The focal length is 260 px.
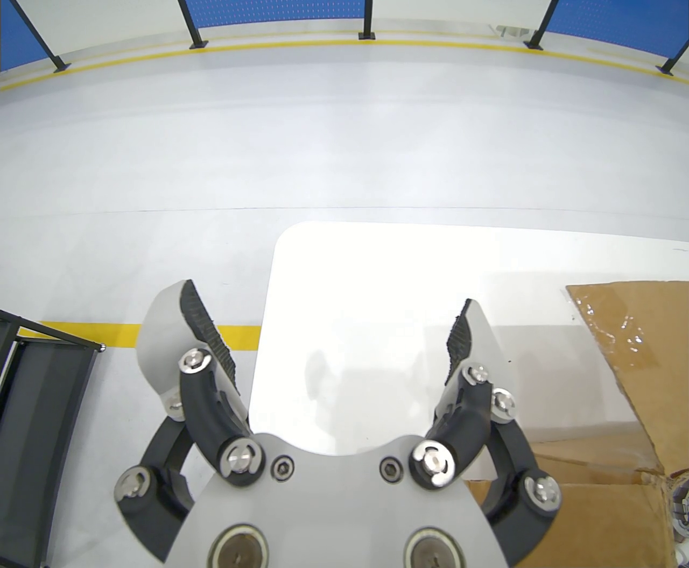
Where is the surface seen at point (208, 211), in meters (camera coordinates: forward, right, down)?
(1.256, -0.620, -0.384)

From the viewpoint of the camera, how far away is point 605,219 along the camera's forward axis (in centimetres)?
121.5

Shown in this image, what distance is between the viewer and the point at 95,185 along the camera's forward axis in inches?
53.32

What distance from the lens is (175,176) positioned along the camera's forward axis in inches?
53.84

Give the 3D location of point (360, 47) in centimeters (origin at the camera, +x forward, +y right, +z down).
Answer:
(194.0, 20.8, -191.0)

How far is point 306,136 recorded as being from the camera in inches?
58.35

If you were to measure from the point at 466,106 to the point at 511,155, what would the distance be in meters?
0.478

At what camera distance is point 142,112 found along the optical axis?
1.636 m

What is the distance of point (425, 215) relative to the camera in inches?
48.40

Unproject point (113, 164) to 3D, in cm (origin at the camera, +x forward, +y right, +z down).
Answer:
(142.3, -128.8, -72.3)

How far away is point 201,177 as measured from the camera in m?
1.358

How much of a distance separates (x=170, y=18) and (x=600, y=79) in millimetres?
3497

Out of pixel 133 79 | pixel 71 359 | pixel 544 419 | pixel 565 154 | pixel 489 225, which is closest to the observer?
pixel 544 419

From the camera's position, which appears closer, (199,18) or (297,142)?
(297,142)

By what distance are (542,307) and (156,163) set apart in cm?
183.4

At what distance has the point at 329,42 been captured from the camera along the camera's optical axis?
1981 mm

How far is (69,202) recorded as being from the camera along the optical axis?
1307 millimetres

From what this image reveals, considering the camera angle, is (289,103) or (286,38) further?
(286,38)

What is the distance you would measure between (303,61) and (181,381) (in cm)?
248.9

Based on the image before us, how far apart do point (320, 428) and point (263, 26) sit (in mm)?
2989

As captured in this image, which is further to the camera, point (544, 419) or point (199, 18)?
point (199, 18)

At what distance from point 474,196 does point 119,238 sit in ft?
5.759

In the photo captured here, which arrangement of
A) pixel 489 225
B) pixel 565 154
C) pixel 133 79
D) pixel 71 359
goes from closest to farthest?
pixel 71 359 → pixel 489 225 → pixel 565 154 → pixel 133 79
